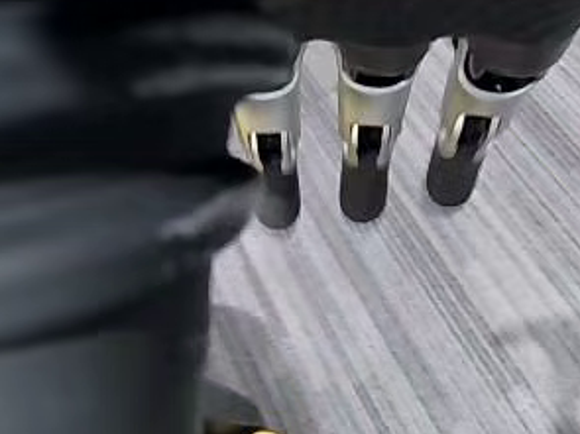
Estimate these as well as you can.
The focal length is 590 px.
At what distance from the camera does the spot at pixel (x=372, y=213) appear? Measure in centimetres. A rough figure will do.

18

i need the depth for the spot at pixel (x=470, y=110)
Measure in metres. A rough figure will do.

0.13

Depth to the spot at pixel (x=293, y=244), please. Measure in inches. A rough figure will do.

27

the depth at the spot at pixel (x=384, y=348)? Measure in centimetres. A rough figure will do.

60

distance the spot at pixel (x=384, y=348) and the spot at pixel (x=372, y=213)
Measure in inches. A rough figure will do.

18

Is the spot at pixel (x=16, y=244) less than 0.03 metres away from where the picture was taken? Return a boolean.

False

